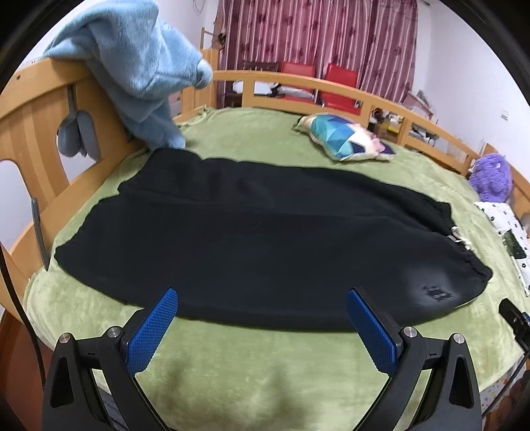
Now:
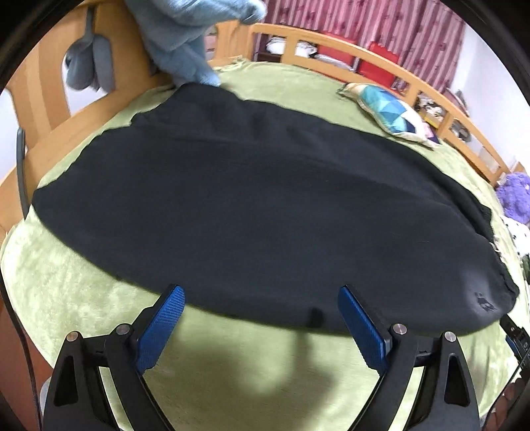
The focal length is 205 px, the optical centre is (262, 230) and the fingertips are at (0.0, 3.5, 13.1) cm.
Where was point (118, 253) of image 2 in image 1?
[124, 288]
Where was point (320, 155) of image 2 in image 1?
[260, 203]
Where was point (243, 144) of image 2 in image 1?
[200, 204]
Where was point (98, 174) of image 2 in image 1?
[102, 235]
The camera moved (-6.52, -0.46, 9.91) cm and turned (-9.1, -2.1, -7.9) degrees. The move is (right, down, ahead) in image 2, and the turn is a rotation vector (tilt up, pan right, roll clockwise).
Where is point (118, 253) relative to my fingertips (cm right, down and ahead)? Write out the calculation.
Match in image 1: (124, 288)
Lens distortion: too large to triangulate
Estimated depth ≈ 14.6 cm
Right of the camera ≈ -12.6 cm
Down from the camera ≈ 2.0 cm
Offset = (right, down, depth) - fingertips = (-12.6, 2.0, 14.6) - (0.0, 3.5, 13.1) = (-12.6, -1.5, 1.5) cm
Between the fingers? no
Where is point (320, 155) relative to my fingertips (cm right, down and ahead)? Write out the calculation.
Match in image 1: (260, 203)
Lens distortion: too large to triangulate
Estimated depth ≈ 29.2 cm
Right of the camera ≈ 9.0 cm
Down from the camera ≈ -11.6 cm
Offset = (right, down, depth) - fingertips = (9.0, -11.6, 29.2) - (0.0, 3.5, 13.1) = (9.0, -15.1, 16.1) cm
Between the fingers? no
